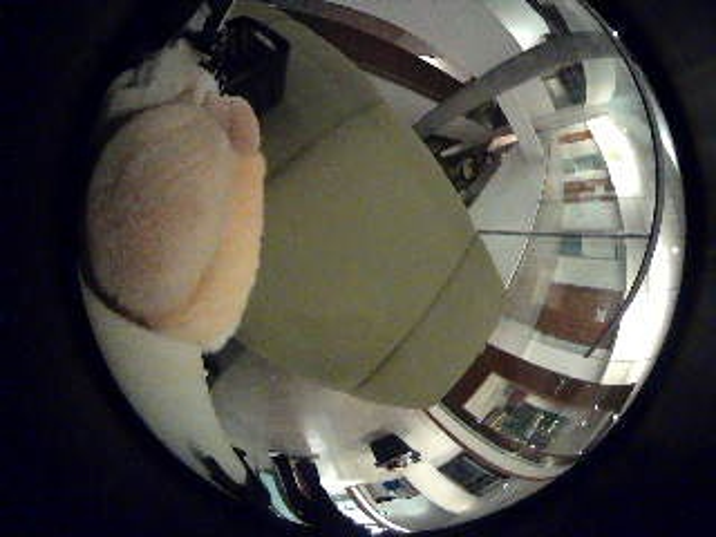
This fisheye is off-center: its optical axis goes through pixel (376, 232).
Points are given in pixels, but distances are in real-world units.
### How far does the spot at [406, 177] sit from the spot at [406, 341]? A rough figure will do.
~0.49 meters

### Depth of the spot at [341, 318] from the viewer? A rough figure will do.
~0.37 meters

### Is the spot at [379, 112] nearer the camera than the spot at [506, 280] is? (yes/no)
yes

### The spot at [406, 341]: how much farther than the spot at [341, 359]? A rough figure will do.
~0.08 meters

